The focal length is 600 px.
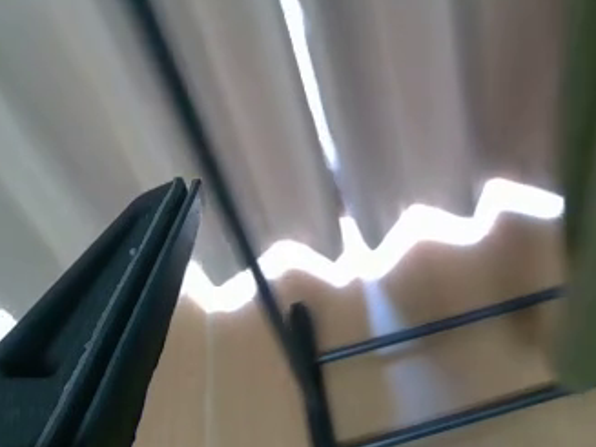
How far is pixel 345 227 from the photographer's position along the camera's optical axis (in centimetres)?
94.4

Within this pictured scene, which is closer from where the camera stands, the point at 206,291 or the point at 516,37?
the point at 516,37

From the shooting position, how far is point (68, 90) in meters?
0.723

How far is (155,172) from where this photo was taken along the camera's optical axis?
0.844 meters

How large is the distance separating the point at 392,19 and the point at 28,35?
40.6cm

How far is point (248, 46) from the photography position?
2.339 ft

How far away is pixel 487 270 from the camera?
3.027 feet

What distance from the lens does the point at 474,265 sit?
93.7cm

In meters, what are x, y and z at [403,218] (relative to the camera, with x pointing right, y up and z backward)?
(0.174, 0.010, -0.955)

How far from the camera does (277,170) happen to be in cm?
84.6

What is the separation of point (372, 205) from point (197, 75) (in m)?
0.329

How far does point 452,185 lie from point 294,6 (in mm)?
388

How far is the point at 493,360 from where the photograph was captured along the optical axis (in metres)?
0.825

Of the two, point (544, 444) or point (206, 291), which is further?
point (206, 291)

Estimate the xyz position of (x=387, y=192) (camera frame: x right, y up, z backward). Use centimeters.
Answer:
(14.0, 4.8, -90.7)

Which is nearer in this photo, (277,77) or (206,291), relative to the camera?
(277,77)

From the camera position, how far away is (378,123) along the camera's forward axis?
2.671 feet

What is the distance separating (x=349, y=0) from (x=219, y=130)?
0.244 meters

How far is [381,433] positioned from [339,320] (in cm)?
19.7

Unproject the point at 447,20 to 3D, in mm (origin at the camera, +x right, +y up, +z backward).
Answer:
(186, 252, -719)

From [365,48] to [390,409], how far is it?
484 millimetres
